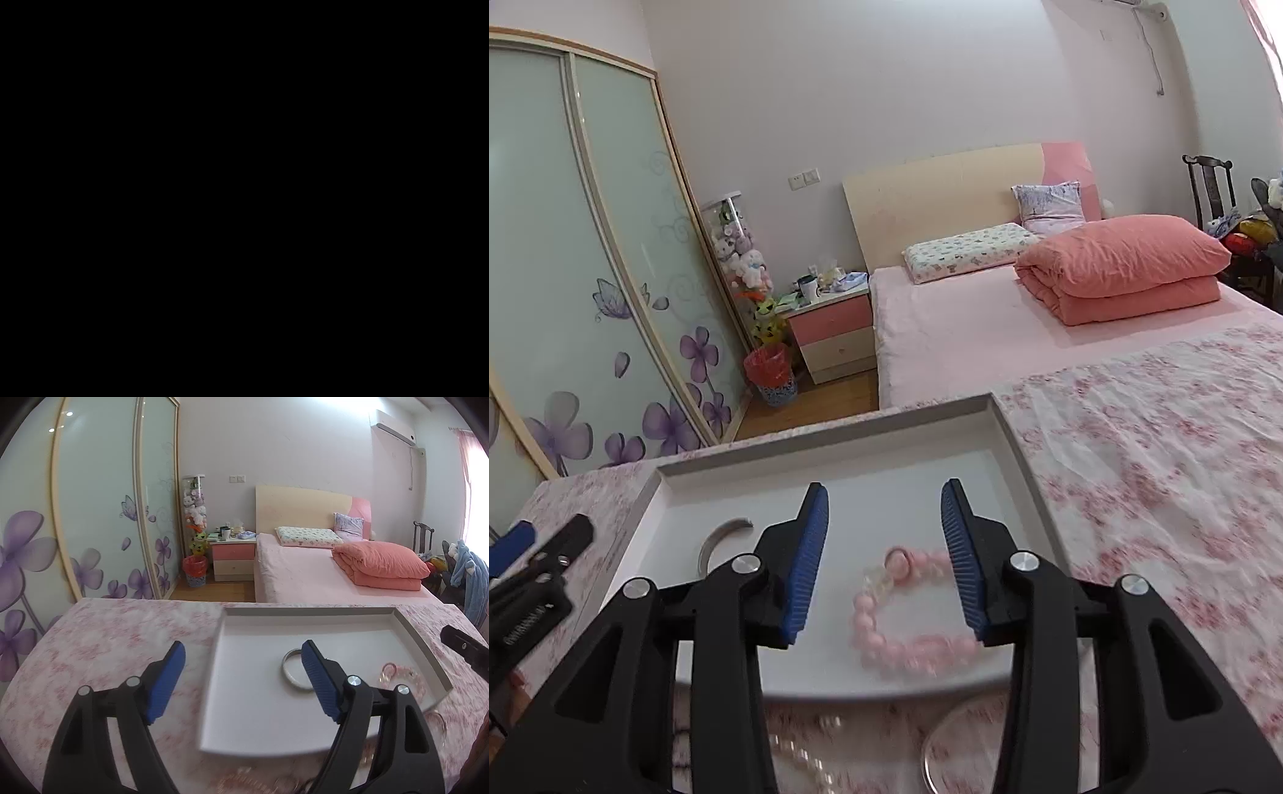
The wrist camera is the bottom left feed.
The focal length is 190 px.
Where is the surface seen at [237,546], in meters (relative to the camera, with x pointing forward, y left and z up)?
(1.855, 0.061, 0.505)

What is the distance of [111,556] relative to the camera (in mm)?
938

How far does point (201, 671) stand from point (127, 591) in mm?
1190

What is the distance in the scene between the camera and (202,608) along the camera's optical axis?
34.5 centimetres

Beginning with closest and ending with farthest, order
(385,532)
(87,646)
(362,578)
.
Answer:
(87,646), (362,578), (385,532)

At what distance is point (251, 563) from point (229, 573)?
26.5 centimetres

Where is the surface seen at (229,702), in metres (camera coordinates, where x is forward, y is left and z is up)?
(0.185, 0.016, -0.119)

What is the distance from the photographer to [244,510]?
6.598 ft

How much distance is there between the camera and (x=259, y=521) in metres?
1.986

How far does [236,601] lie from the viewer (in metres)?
1.754

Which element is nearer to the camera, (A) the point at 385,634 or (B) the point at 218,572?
(A) the point at 385,634

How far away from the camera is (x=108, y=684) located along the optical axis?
0.611 feet

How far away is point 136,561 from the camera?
124.2cm

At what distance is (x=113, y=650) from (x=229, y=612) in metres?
0.204

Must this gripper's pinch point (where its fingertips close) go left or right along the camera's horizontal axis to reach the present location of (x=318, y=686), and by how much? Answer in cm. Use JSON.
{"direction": "right", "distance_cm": 3.9}

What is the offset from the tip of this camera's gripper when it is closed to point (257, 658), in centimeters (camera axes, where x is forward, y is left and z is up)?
(11.2, -1.8, -4.8)

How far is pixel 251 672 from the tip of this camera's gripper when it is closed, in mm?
110

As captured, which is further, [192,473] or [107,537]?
[192,473]

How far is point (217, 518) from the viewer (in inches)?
80.83

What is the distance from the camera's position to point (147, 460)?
1107mm

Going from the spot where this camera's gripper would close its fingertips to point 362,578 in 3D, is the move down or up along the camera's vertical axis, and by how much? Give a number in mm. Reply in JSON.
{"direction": "up", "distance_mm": 151}

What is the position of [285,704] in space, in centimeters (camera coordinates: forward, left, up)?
(18.1, -4.7, -12.0)

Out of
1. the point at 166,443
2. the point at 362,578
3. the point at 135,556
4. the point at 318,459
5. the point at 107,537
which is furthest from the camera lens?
the point at 318,459

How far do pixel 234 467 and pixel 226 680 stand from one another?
2.180 m

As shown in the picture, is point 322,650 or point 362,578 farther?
point 362,578

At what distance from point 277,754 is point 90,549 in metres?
1.127

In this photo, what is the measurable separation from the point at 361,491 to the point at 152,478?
2392 mm
